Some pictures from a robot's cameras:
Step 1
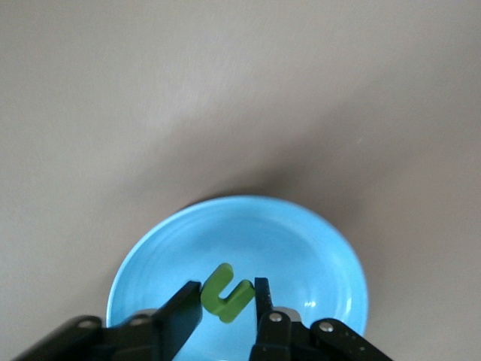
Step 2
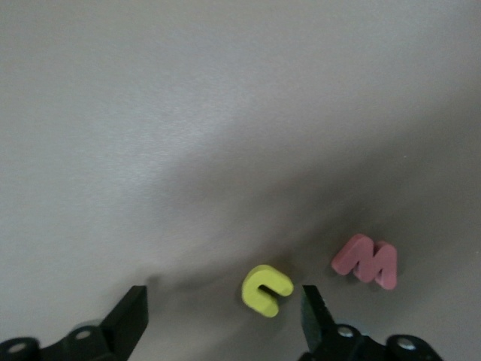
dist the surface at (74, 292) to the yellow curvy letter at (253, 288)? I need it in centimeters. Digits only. 9.8
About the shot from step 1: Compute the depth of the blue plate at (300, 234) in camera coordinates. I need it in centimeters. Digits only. 22.3
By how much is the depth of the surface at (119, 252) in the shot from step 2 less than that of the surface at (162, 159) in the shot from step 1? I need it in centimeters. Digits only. 5.7
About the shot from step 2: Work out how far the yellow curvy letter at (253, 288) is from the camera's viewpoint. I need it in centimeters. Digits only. 15.8
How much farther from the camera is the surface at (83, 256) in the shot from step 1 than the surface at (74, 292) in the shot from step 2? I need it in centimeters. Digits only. 6.4
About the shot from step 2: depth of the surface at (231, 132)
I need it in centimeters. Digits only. 15.6
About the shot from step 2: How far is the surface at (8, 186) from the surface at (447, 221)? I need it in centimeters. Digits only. 24.3
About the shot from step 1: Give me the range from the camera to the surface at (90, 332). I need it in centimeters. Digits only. 10.5
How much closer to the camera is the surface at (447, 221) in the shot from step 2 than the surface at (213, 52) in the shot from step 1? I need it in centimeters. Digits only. 4.1
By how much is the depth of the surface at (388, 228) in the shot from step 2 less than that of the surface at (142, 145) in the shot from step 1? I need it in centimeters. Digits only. 4.9
